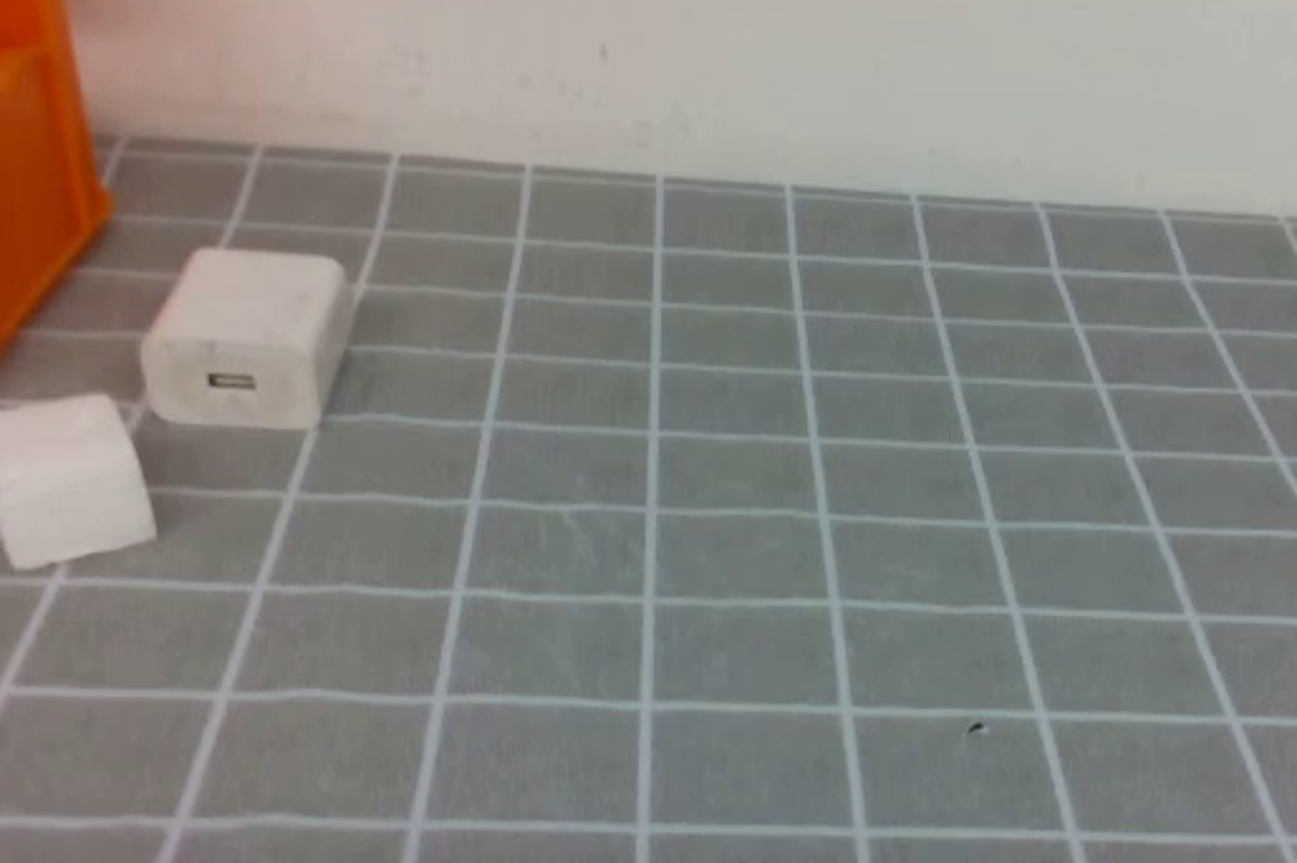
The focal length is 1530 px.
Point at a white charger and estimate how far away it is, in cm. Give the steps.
Position in the image: (243, 346)
Edge pixels: (150, 332), (344, 346)
Size in the image = √((344 − 150)² + (346 − 332)²) = 195 px
Real size ≈ 5.4 cm
Distance from the camera = focal length × real size ÷ size in the image = 1530 × 5.4 ÷ 195 = 42.4 cm
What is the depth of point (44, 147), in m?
0.472
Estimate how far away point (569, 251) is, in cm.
54.7
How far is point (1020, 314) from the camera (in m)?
0.549
